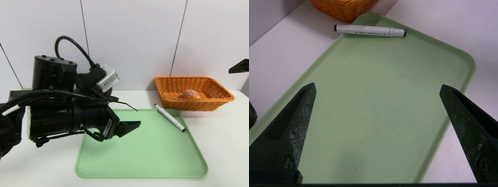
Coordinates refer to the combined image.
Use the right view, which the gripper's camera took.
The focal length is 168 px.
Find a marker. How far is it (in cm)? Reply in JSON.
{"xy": [370, 30], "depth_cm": 34.6}
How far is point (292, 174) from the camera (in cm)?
6.2
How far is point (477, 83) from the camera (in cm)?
30.5
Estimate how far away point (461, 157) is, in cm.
25.3
